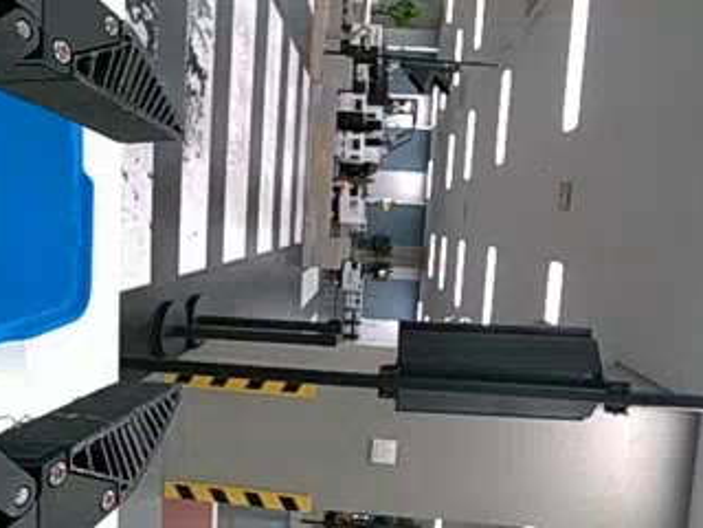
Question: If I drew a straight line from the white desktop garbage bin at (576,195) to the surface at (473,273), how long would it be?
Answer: This photo doesn't show any white desktop garbage bin.

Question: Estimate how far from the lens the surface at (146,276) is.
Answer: 2.20 meters from the camera.

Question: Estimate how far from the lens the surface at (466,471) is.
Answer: Somewhere near 2.40 meters.

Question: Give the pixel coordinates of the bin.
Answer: (23,221)

